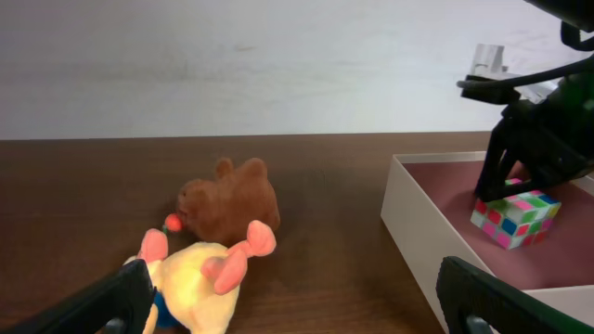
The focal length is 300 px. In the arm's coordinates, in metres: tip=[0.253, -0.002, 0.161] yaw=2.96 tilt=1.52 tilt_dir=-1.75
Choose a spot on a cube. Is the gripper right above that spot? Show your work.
Cube: pixel (515, 220)
Going straight down, the gripper lands: below the picture
Gap right in the picture ≈ 0.246 m
Gap up in the picture ≈ 0.197 m
Picture right, in the arm's axes = (cos(yaw), sin(yaw)) = (cos(2.96), sin(2.96)) = (-0.984, 0.181)
Picture up, in the arm's axes = (-sin(yaw), cos(yaw)) = (-0.181, -0.984)
Move = gap right × picture right + gap up × picture up = 0.246 × (-0.984, 0.181) + 0.197 × (-0.181, -0.984) = (-0.278, -0.149) m
Goal = tip + move = (0.253, -0.002) + (-0.278, -0.149) = (-0.025, -0.151) m
Length of the move = √((-0.278)² + (-0.149)²) = 0.315 m
Lined up (within 0.02 m)? 0.315 ≥ 0.02, so no
